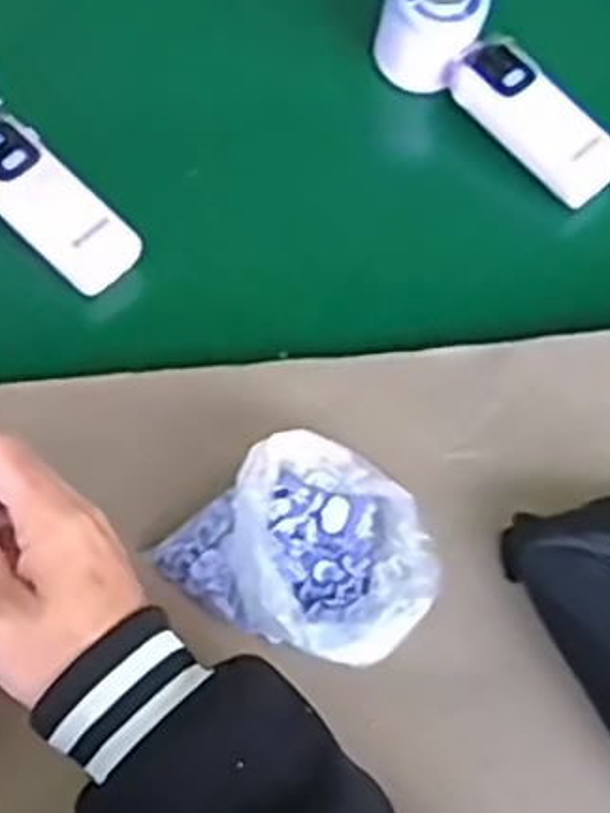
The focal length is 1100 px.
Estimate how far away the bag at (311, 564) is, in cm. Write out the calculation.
Edge pixels: (222, 492), (409, 637)
Physical span ≈ 11.0 cm
Span in pixels = √((409 - 222)² + (637 - 492)²) = 237 px
Distance = focal length · physical span / span in pixels = 1100 · 11.0 / 237 = 51.1 cm
